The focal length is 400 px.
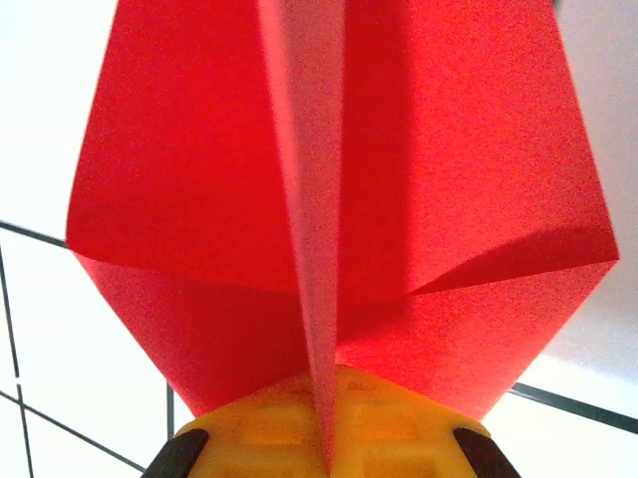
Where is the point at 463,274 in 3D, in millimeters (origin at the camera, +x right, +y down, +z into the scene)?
(29, 6, 80)

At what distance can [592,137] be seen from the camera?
0.274 ft

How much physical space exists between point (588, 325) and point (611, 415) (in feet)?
0.080

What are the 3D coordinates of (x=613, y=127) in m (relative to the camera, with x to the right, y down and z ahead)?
(0.062, -0.024, 0.082)

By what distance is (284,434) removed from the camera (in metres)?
0.066

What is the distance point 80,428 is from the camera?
19.0cm

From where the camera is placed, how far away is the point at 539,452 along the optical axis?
0.105 m

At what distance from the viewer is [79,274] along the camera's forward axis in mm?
161

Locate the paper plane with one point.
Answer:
[339, 199]

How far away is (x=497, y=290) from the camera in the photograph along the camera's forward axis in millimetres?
82

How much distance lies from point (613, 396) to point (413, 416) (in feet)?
0.202

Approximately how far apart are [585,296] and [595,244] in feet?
0.043

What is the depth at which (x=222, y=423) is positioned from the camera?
0.066 meters

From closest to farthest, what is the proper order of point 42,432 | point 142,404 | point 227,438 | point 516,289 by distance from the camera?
point 227,438
point 516,289
point 142,404
point 42,432

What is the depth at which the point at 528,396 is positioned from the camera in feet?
0.336

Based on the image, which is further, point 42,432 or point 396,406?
point 42,432

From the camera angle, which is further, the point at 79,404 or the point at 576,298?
the point at 79,404

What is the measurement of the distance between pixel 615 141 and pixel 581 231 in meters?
0.021
